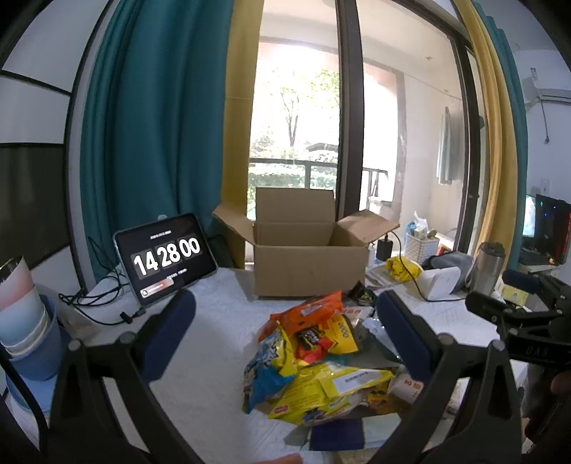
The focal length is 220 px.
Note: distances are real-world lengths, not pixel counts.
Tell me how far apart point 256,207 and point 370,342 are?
0.509 meters

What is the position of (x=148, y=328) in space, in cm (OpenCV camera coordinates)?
(-5.5, 3.9, 7.0)

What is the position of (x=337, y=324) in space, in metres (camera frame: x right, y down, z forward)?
(0.087, 0.153, 0.334)

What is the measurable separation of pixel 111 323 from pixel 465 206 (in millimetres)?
1492

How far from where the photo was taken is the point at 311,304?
1.159 feet

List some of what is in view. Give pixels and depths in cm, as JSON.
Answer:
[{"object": "open cardboard box", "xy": [307, 264], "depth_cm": 47.2}, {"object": "orange bag", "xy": [307, 311], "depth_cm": 33.8}, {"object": "tablet clock", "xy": [166, 257], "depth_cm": 47.4}, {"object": "yellow pack", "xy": [332, 389], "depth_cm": 16.9}]

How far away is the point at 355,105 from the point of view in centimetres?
63.0

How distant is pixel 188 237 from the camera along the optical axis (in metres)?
0.540

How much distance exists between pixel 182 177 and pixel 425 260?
2.491 feet

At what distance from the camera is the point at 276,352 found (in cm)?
22.3

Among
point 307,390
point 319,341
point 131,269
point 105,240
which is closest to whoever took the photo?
point 307,390

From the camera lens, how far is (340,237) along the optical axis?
66.8 centimetres

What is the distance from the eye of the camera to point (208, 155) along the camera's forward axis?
0.504 meters

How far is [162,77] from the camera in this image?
1.258ft

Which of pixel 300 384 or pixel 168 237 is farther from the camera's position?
pixel 168 237

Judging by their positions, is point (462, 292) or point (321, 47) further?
point (321, 47)

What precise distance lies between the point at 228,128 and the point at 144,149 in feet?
0.743

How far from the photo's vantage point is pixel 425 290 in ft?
1.514
